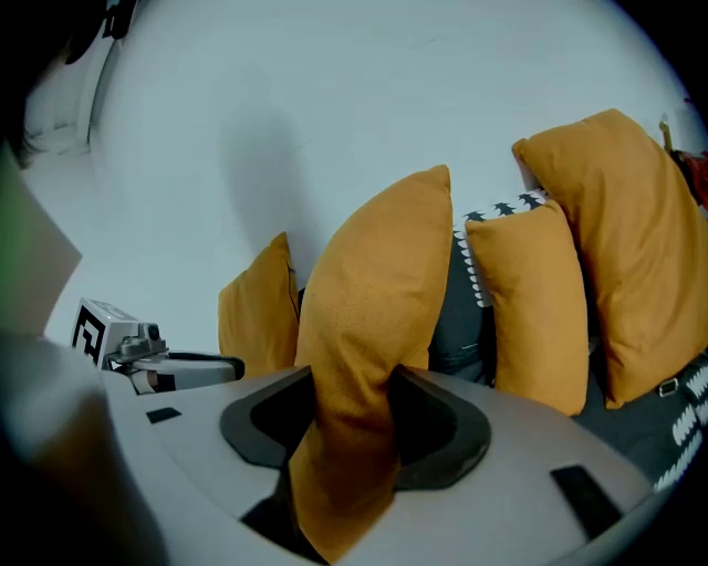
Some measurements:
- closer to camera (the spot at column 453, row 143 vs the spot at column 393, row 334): the spot at column 393, row 334
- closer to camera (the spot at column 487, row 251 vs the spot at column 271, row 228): the spot at column 487, row 251
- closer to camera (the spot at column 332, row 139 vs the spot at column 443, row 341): the spot at column 332, row 139
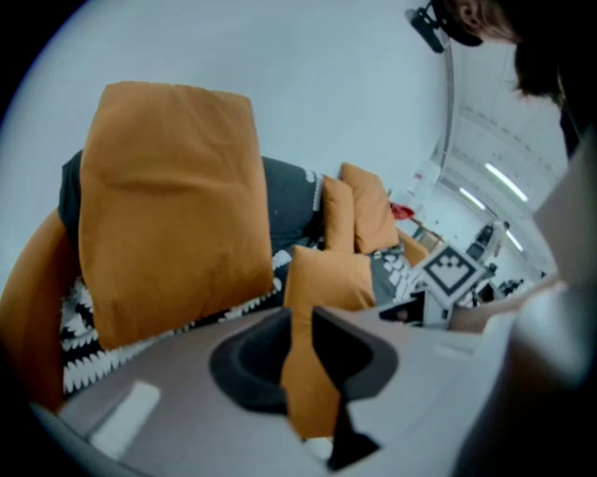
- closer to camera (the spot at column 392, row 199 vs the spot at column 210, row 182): the spot at column 210, row 182
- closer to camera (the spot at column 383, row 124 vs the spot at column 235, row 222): the spot at column 235, row 222
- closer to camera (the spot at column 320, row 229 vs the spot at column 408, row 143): the spot at column 320, row 229
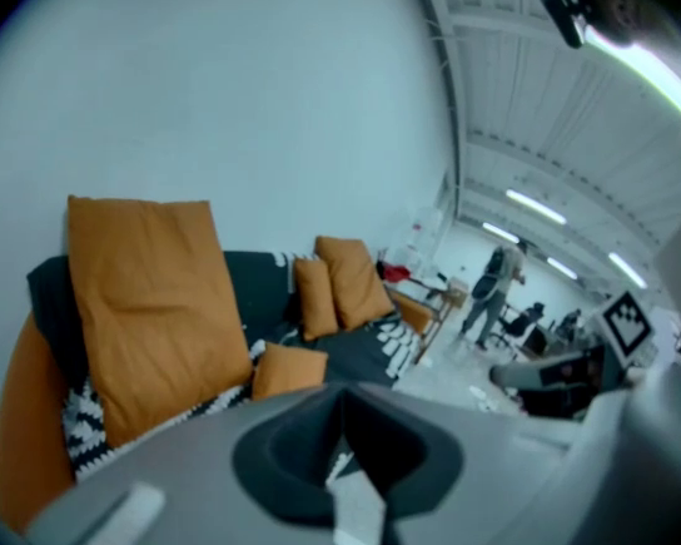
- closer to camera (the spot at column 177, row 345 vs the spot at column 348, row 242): the spot at column 177, row 345
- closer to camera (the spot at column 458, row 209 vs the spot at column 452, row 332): the spot at column 452, row 332
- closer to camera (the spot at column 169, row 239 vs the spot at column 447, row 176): the spot at column 169, row 239
